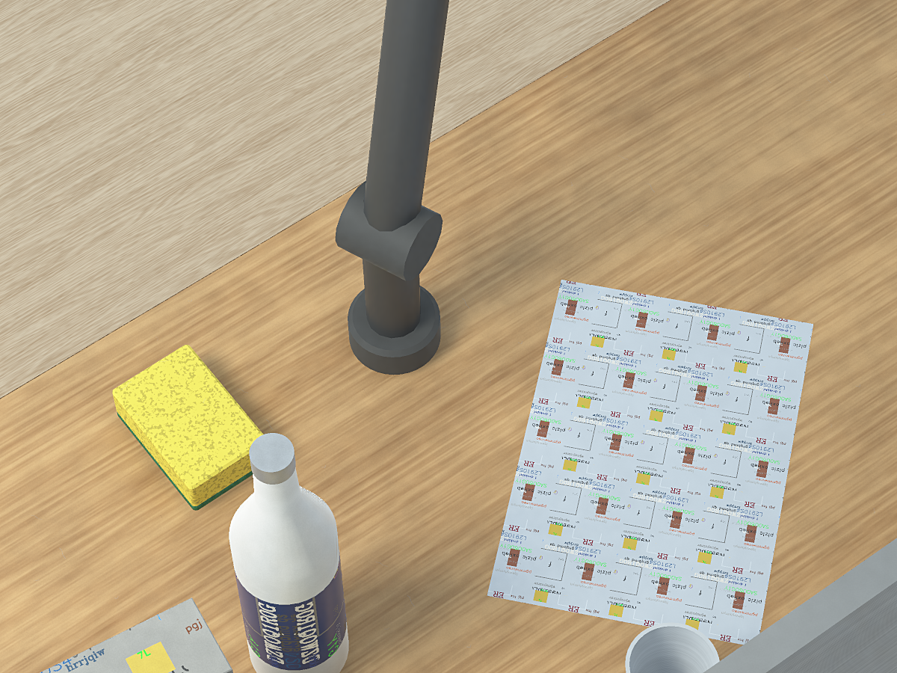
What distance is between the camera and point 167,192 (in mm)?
3132

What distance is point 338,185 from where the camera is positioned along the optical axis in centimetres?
313.4

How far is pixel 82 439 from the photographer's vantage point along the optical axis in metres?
2.115

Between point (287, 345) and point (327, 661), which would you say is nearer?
point (327, 661)

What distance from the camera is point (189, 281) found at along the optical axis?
3065 millimetres

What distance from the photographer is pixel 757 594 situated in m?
2.034

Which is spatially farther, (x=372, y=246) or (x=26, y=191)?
(x=26, y=191)

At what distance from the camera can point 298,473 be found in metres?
2.096

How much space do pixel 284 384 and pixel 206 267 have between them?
0.955 metres

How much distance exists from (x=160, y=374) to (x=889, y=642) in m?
0.760

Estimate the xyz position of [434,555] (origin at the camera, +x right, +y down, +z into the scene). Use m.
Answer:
(-0.011, 0.170, 2.056)

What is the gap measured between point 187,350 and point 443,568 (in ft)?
0.896

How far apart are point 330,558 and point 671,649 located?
27.8 cm

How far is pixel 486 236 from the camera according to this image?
2.214 metres

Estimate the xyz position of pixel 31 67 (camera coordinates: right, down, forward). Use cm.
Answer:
(-51.0, -32.9, 323.3)

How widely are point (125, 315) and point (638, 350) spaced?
1033mm

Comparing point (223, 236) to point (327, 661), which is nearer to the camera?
point (327, 661)

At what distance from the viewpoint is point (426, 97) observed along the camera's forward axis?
6.260 feet

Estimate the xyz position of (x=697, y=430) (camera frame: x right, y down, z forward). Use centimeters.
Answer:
(19.9, 7.5, 211.2)

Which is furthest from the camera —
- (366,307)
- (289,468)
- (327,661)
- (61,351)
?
(61,351)

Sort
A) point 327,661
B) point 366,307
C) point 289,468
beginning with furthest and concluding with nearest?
point 366,307, point 327,661, point 289,468

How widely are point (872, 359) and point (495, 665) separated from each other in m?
0.410

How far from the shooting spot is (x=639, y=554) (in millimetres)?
2054
